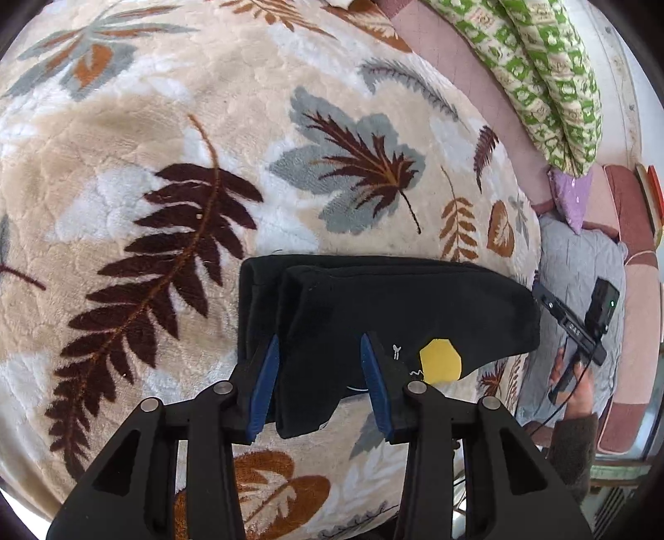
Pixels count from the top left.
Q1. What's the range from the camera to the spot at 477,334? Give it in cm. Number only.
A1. 22.9

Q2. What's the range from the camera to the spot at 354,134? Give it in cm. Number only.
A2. 18.8

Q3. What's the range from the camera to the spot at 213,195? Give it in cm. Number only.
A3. 12.4

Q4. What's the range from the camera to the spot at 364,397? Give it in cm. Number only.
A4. 17.8

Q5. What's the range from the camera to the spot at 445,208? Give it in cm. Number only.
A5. 25.3

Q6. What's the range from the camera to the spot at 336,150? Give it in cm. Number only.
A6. 17.6

